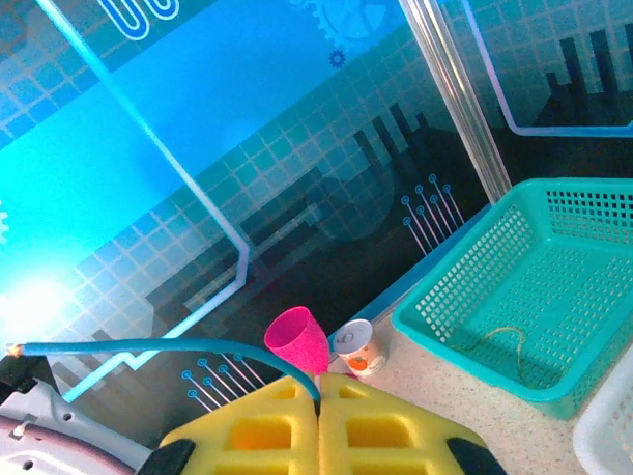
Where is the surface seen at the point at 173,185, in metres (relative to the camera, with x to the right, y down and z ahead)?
(-0.234, -0.085, 0.661)

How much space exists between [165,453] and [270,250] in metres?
0.687

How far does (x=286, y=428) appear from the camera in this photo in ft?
0.233

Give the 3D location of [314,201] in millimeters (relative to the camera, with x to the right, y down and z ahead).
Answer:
(-4, -66, 750)

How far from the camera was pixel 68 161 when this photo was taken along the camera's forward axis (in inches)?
23.70

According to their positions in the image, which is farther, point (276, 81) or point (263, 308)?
point (263, 308)

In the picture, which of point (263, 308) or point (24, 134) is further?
point (263, 308)

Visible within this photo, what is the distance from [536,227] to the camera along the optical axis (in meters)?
0.684

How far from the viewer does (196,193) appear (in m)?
0.676

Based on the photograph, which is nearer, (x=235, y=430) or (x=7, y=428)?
(x=235, y=430)

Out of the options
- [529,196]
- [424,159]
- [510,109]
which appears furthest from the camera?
[424,159]

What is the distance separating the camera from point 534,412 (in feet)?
1.583

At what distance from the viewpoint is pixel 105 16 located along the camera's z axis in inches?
22.56

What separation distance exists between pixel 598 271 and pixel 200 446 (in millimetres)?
672

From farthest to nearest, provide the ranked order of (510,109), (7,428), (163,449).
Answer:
1. (510,109)
2. (7,428)
3. (163,449)

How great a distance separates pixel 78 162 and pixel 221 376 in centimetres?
45.2

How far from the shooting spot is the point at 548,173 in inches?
29.36

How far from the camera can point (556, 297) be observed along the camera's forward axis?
587 mm

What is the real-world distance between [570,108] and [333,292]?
507mm

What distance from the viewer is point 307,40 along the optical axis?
2.221 ft

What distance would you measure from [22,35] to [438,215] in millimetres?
758

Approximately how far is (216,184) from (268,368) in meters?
0.378

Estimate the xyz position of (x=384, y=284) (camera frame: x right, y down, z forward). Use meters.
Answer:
(0.143, 0.099, 0.849)
